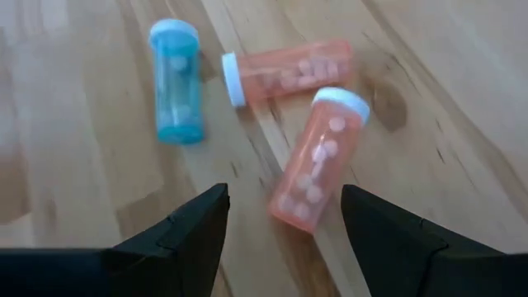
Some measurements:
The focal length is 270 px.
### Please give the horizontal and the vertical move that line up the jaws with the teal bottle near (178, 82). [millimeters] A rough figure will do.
Left 56 millimetres, up 41 millimetres

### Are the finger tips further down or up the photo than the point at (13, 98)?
Down

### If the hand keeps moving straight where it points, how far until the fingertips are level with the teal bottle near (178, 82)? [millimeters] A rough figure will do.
47 millimetres

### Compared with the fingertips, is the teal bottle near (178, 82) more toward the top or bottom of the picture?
Top

